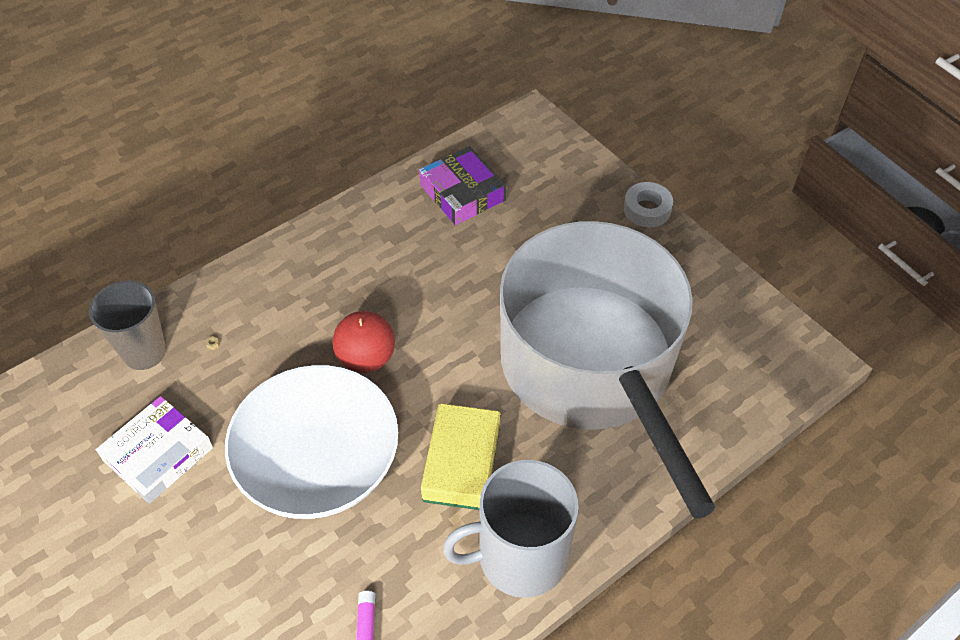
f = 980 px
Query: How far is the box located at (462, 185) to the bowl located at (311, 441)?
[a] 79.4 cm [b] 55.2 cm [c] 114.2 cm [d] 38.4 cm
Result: [d]
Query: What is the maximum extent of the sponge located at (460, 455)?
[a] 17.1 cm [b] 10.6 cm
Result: [b]
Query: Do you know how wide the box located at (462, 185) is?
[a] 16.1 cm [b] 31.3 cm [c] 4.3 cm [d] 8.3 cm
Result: [d]
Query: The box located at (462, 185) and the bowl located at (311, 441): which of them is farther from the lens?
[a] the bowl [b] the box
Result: [b]
